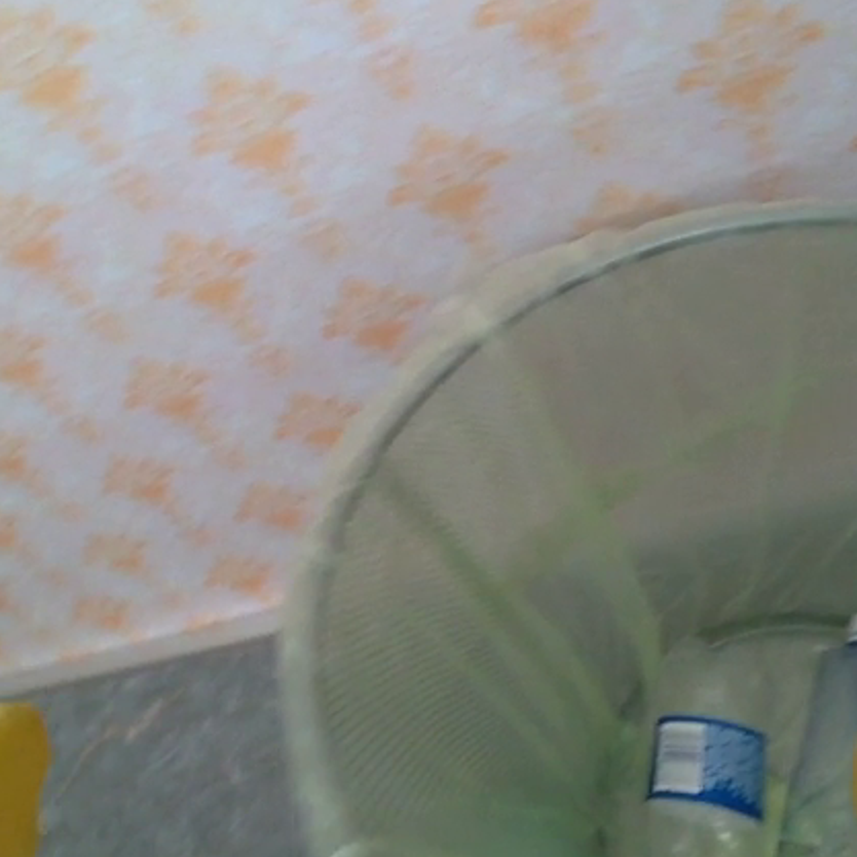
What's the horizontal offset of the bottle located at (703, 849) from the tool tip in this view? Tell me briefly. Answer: Just about 11.8 cm to the right.
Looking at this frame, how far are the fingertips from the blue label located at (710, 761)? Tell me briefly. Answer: Something like 34.2 cm.
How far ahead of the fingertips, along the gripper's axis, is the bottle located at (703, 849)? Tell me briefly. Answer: 18.4 cm forward.
